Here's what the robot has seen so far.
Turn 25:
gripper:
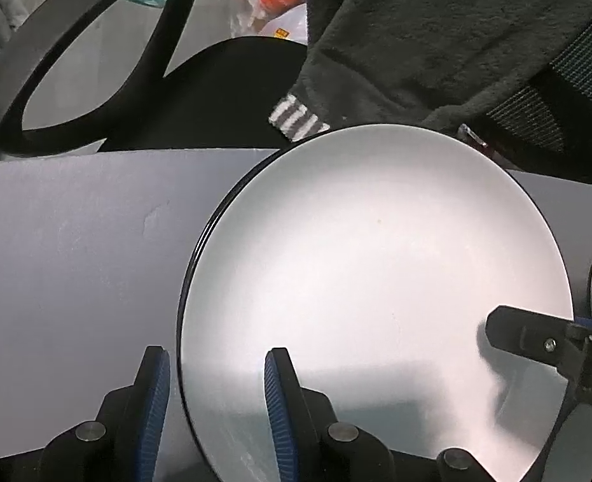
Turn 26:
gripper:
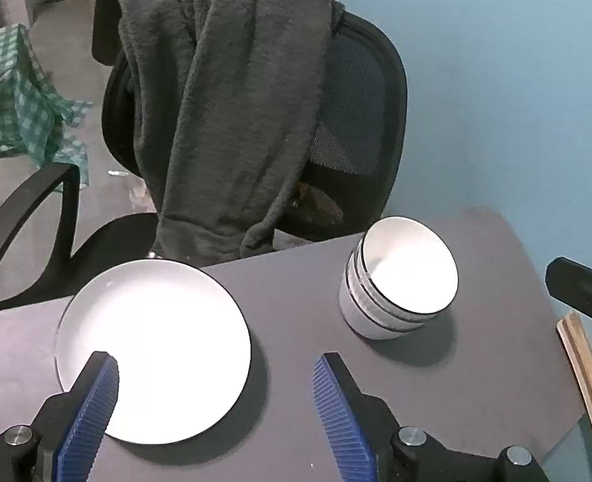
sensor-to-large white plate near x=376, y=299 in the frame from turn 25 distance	163 millimetres.
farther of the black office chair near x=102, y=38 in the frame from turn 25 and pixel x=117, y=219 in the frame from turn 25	The black office chair near x=102, y=38 in the frame from turn 25.
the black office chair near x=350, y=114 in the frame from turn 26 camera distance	504 millimetres.
